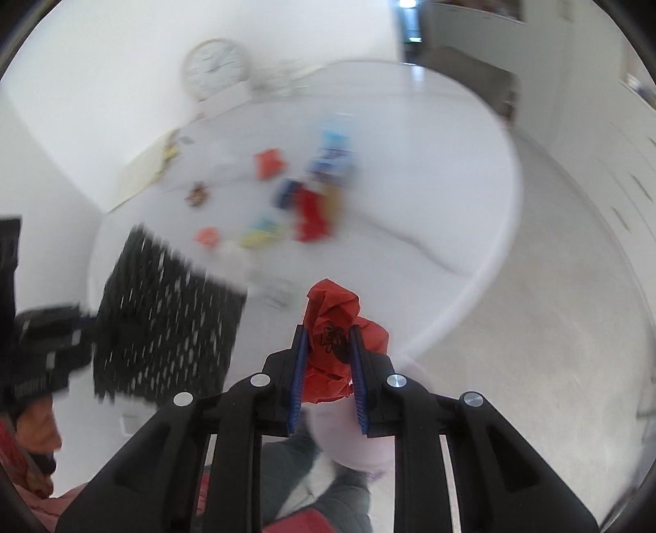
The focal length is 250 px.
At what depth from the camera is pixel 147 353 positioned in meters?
0.126

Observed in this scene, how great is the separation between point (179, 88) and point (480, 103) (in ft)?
3.354

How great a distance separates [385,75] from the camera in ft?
1.988

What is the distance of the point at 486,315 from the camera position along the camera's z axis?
2.982 feet

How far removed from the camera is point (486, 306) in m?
0.927

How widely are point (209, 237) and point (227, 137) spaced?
1.305 feet

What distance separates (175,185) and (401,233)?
57.6cm

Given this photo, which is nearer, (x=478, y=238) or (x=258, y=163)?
(x=478, y=238)

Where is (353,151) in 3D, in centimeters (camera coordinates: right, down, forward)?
(4.7, -21.7, 42.9)

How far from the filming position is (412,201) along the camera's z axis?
0.345 metres

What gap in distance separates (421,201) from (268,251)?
234 mm

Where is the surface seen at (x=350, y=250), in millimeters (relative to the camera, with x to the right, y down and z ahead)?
(30, -26, 330)

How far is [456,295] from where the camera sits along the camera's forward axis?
0.876ft

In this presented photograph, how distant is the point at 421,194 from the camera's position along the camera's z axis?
1.137 feet

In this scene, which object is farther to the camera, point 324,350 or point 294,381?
point 324,350

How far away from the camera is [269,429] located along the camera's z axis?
6.4 centimetres
